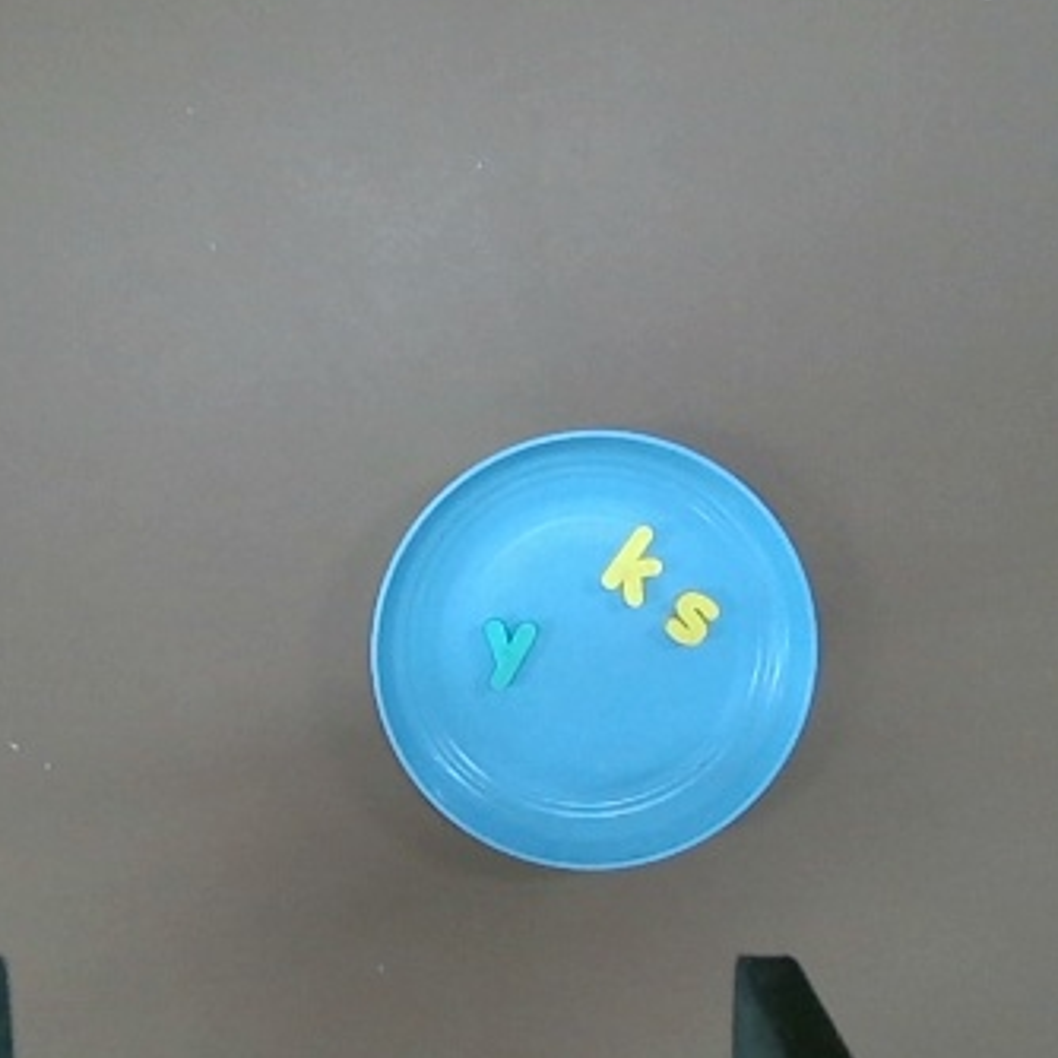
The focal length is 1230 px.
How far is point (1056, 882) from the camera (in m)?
0.576
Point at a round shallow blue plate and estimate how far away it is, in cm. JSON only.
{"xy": [587, 730], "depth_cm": 56.2}
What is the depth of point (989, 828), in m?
0.574
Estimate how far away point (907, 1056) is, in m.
0.583
